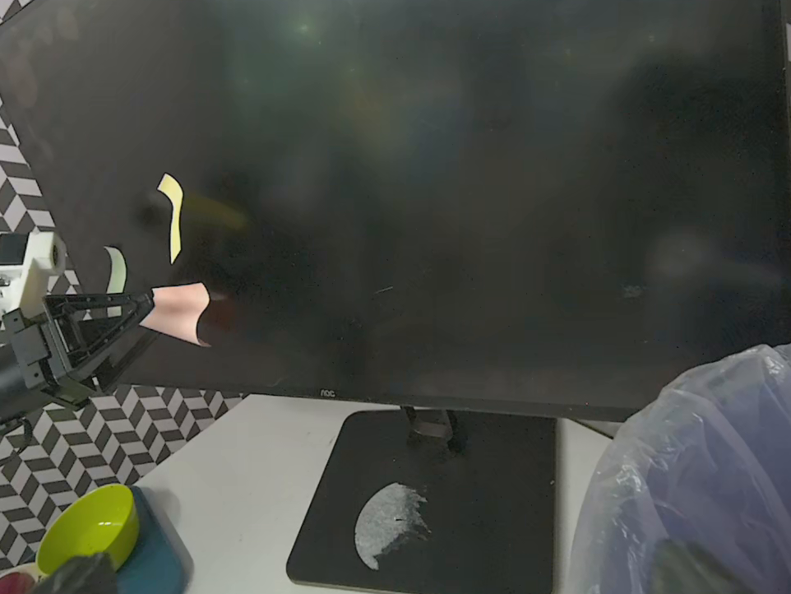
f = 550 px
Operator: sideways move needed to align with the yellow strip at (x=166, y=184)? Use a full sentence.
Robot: The side offset from the fingertips to the yellow strip at (x=166, y=184) works out to 14.1 centimeters left.
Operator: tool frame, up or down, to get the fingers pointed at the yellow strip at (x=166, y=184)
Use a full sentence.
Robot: To aim directly at the yellow strip at (x=166, y=184), the end effector must shift, in its own frame, down.
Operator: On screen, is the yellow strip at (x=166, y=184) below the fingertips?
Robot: No.
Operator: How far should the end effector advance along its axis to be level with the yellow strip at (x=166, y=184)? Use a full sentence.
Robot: Ignoring sideways offset, the yellow strip at (x=166, y=184) is ahead of the fingertips along the tool axis by 35.4 centimeters.
